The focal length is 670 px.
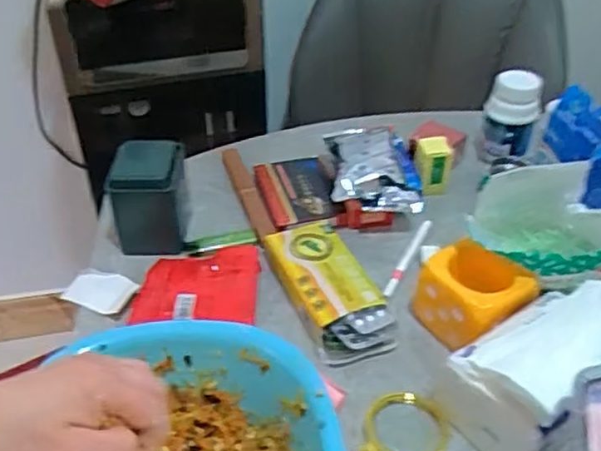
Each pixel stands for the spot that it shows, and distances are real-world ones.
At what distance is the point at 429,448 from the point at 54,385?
347mm

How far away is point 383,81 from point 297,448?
95.1cm

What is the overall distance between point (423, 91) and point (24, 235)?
0.939m

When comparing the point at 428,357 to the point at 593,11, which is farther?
the point at 593,11

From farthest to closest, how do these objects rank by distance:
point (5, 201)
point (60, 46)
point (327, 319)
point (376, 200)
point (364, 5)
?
point (5, 201), point (364, 5), point (60, 46), point (376, 200), point (327, 319)

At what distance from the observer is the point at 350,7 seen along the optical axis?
1.307m

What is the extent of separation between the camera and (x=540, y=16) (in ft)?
3.953

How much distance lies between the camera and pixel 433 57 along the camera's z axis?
1.291m

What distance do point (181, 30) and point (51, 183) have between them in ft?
1.987

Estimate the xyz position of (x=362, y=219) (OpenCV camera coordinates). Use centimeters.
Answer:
(7.1, -0.7, 79.0)

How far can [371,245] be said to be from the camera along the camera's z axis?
2.600 feet

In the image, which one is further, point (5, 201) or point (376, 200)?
point (5, 201)

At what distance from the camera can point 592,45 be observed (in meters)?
1.513

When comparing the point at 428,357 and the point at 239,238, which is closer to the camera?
the point at 428,357

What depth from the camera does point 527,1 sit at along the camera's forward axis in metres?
1.172

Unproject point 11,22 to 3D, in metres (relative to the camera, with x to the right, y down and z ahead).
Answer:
(-0.496, -0.349, 1.108)

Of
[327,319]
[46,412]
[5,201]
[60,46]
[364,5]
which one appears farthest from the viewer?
[5,201]

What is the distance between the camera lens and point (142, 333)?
54.7 centimetres

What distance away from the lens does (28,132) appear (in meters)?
1.336

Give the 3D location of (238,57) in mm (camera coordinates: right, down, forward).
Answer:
(-94, -250, 996)

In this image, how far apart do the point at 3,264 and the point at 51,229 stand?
0.177 metres

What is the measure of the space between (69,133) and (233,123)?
0.345 m

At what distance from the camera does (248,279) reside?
0.701m
